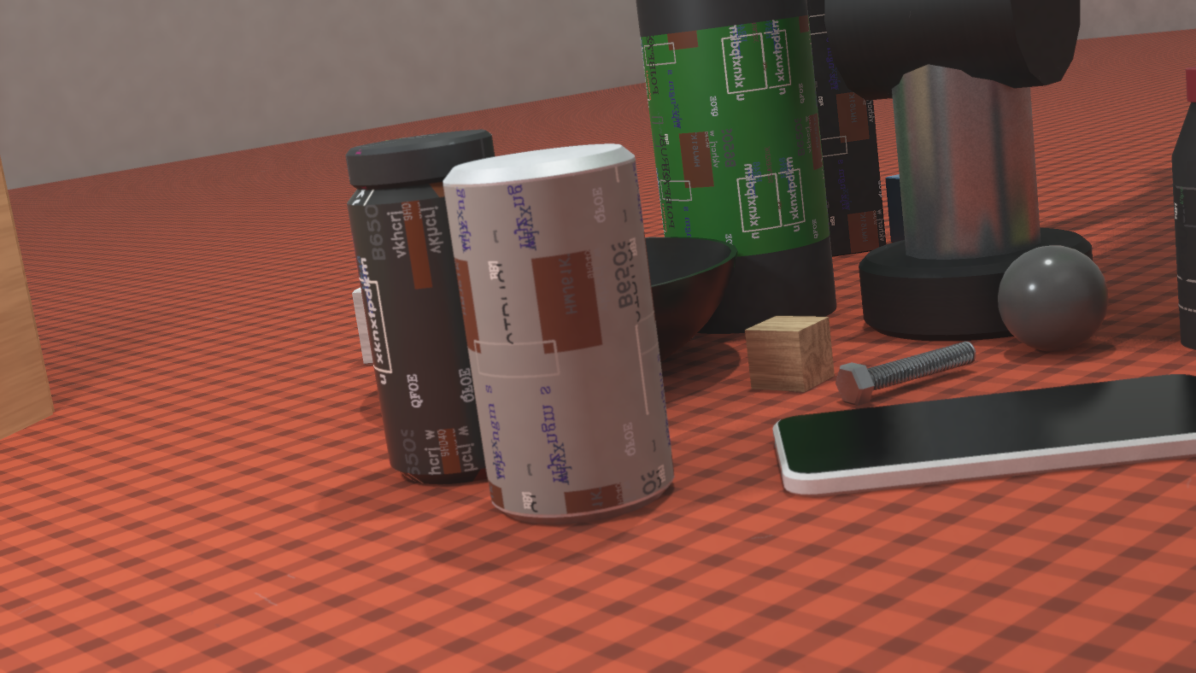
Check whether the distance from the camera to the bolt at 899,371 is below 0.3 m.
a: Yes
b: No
b

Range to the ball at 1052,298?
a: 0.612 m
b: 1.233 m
a

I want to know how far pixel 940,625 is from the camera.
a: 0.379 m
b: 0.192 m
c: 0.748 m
a

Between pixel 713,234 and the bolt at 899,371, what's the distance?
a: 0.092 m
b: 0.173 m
b

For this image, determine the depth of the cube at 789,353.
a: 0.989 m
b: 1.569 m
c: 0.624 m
c

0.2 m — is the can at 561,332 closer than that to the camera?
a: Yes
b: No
b

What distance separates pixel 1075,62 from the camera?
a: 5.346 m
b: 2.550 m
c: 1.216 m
b

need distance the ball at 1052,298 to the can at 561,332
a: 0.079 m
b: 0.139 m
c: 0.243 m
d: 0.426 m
c

